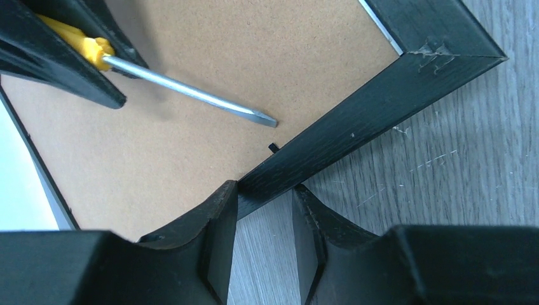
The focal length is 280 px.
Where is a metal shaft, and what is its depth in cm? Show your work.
Position in the image: (240, 110)
Edges: (103, 58), (276, 124)
Apparent size = √((276 - 103)² + (124 - 58)²) = 185 px
Physical size ≈ 9.4 cm
Depth = focal length × physical size / apparent size = 280 × 9.4 / 185 = 14.2 cm
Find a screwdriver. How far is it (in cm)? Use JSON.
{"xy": [94, 47], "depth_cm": 13.4}
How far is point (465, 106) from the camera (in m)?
0.103
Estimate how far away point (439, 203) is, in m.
0.118
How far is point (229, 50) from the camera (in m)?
0.135
